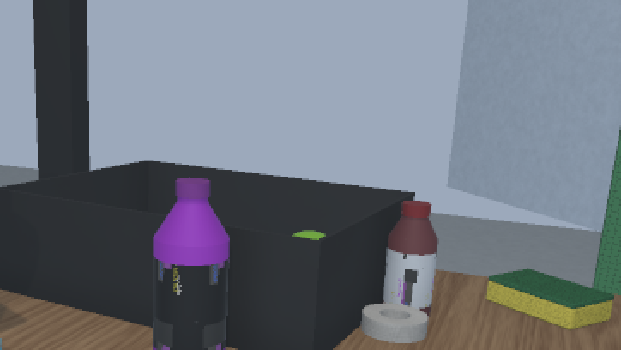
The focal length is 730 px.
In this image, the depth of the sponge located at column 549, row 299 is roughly 83 cm.
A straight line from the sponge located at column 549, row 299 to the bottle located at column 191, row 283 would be 43 cm long.
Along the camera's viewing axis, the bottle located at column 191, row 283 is 62 cm out.
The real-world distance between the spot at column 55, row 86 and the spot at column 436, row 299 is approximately 147 cm.
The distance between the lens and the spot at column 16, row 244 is 79 cm.
